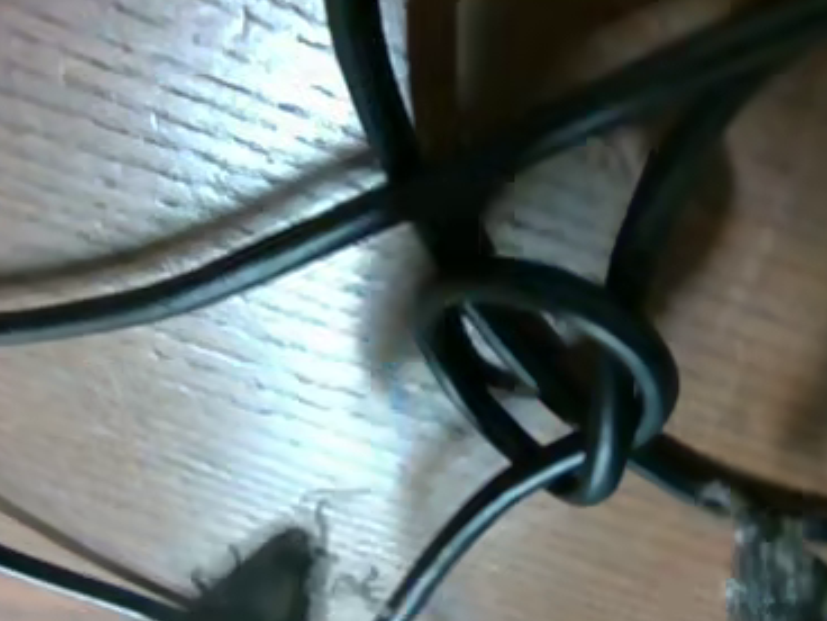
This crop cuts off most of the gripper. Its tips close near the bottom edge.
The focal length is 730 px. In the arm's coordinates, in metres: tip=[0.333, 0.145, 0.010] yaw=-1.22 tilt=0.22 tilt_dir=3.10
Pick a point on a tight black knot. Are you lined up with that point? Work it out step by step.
Tight black knot: pixel (549, 390)
Spot straight below the gripper: (512, 537)
Gap right in the picture ≈ 0.004 m
Gap up in the picture ≈ 0.021 m
Picture right, in the arm's axes = (cos(yaw), sin(yaw)) = (cos(-1.22), sin(-1.22)) = (0.344, -0.939)
Picture up, in the arm's axes = (-sin(yaw), cos(yaw)) = (0.939, 0.344)
Move = gap right × picture right + gap up × picture up = 0.004 × (0.344, -0.939) + 0.021 × (0.939, 0.344) = (0.021, 0.003) m
New position = tip + move = (0.333, 0.145) + (0.021, 0.003) = (0.354, 0.148) m
Length of the move = √(0.021² + 0.003²) = 0.021 m
Lined up (within 0.02 m)? 0.021 ≥ 0.02, so no
